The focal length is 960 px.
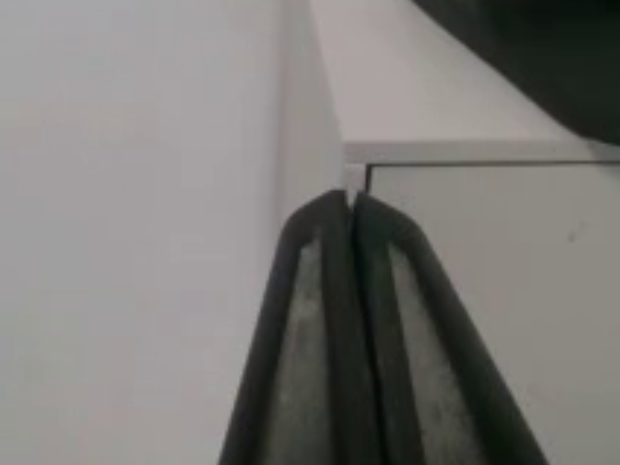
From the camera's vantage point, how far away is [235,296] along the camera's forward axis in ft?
1.968

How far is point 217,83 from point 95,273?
0.147 m

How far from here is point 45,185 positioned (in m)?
0.545

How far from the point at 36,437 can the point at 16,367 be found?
0.217 ft

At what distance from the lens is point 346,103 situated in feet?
0.985

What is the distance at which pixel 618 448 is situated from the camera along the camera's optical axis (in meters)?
0.380

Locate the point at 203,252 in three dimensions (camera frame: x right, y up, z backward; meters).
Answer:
(-0.067, -0.012, -0.580)

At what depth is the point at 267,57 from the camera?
1.694 ft

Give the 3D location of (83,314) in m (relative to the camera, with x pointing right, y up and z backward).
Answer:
(-0.146, -0.051, -0.599)

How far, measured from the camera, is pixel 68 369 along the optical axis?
622 mm

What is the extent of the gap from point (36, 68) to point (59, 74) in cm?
1.3

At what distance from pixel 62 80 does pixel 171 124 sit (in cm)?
6.3

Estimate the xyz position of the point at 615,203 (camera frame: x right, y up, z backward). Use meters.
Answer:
(0.096, 0.009, -0.307)

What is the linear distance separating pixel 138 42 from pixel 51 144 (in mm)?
80

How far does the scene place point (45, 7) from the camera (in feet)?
1.606

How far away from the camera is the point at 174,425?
661 millimetres

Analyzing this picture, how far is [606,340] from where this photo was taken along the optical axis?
0.343 metres
